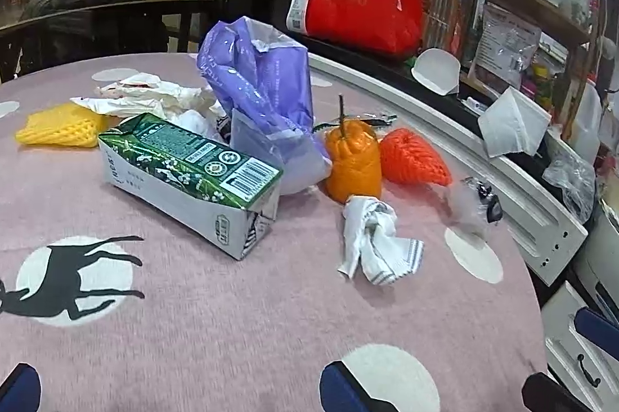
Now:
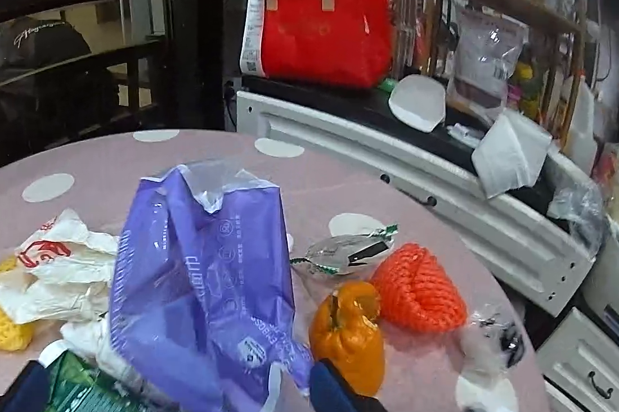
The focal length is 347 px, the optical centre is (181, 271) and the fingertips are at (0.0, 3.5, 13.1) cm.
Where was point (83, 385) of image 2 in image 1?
[159, 123]
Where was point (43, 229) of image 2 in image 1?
[118, 82]
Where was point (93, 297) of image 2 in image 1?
[165, 105]
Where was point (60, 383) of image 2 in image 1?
[141, 123]
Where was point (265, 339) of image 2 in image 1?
[292, 129]
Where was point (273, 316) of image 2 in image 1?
[298, 121]
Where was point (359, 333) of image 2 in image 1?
[361, 140]
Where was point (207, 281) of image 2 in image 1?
[256, 91]
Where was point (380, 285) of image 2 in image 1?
[382, 145]
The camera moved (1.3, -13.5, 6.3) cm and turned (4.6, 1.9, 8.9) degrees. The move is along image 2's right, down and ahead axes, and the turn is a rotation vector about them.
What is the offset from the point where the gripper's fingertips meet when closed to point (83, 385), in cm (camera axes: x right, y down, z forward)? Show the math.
Match in image 1: (159, 123)
Lens distortion: too large to triangulate
Depth ≈ 16.3 cm
Right of the camera ≈ -5.0 cm
Down from the camera ≈ 5.7 cm
From the fingertips = (right, down, depth) - fingertips = (-5.0, 5.7, 16.3) - (0.0, 3.5, 13.1) = (-5.0, 2.2, 3.2) cm
Between the fingers? no
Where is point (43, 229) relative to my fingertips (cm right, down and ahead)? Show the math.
Match in image 1: (118, 82)
Lens distortion: too large to triangulate
Depth ≈ 30.1 cm
Right of the camera ≈ -12.7 cm
Down from the camera ≈ -3.9 cm
From the fingertips = (right, down, depth) - fingertips = (-12.7, -3.9, 30.1) - (0.0, 3.5, 13.1) = (-12.7, -7.4, 17.0) cm
Between the fingers? no
